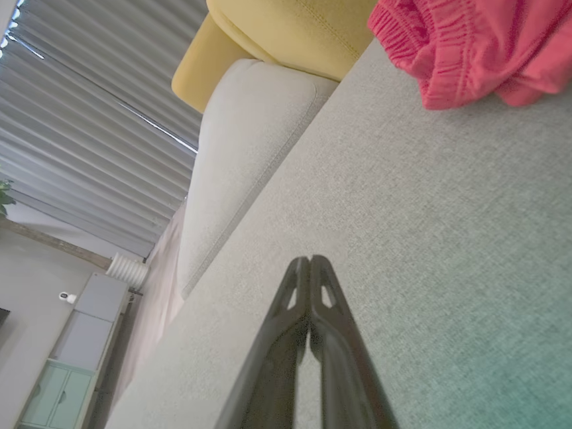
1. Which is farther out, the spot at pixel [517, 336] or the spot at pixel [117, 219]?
The spot at pixel [117, 219].
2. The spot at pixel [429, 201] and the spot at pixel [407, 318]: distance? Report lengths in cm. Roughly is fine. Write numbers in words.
Six centimetres.
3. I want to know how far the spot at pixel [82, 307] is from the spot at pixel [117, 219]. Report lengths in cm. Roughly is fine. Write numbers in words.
One hundred fifty-one centimetres.
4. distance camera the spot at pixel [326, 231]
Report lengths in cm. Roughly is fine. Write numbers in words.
Twenty-three centimetres.
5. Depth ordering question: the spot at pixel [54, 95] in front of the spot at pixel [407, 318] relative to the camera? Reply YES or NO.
NO.
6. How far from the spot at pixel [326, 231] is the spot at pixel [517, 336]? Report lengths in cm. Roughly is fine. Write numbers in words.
Thirteen centimetres.
